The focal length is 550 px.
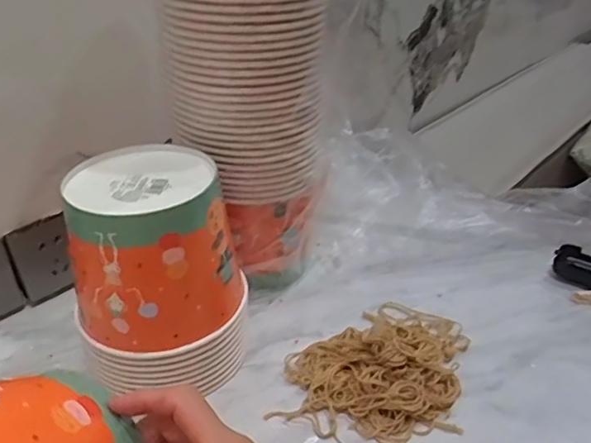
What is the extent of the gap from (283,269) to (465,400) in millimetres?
237

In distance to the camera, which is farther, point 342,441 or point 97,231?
point 342,441

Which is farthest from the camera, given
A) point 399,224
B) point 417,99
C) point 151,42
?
point 417,99

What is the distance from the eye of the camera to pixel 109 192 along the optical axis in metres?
0.47

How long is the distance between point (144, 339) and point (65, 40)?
31.8 cm

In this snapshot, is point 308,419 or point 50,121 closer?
point 308,419

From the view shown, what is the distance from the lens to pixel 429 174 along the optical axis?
84.5cm

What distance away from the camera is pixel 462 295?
24.62 inches

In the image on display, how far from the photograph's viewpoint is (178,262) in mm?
450

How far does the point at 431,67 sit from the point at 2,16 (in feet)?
2.83

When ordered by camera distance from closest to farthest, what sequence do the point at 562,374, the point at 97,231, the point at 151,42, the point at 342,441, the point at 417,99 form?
the point at 97,231, the point at 342,441, the point at 562,374, the point at 151,42, the point at 417,99

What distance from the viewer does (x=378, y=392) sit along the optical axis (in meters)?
0.49

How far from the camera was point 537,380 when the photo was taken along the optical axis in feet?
1.73

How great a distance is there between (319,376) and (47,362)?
0.28 meters

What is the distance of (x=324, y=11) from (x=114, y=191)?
0.26m

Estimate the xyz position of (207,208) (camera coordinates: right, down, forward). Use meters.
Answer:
(-0.074, -0.011, 0.456)

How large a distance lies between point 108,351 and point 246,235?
18.8 cm

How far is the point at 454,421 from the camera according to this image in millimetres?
493

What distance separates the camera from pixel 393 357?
50.4 centimetres

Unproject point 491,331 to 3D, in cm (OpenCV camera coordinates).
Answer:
(21.0, 11.8, 58.7)

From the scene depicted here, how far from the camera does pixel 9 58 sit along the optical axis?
0.53 meters

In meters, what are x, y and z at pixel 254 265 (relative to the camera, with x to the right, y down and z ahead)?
(-0.047, 0.050, 0.621)

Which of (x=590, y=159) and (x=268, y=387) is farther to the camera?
(x=590, y=159)
